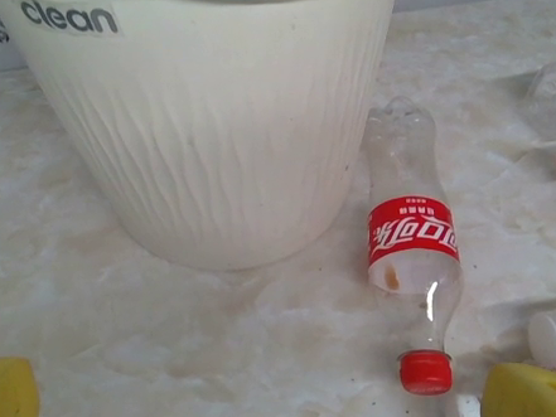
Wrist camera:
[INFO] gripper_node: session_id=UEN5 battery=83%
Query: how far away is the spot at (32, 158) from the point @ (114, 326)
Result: approx 21.3 centimetres
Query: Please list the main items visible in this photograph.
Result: Cream bin, plastic bottle, yellow gripper tips, marbled surface
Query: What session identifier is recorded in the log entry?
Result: UEN5
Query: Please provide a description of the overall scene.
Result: A cream-coloured container with a textured side stands on a pale, marbled surface. To its right lies an empty, transparent plastic bottle with a red label and a red cap. Yellow gripper tips appear at the lower corners of the image.
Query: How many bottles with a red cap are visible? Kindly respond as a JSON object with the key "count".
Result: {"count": 1}
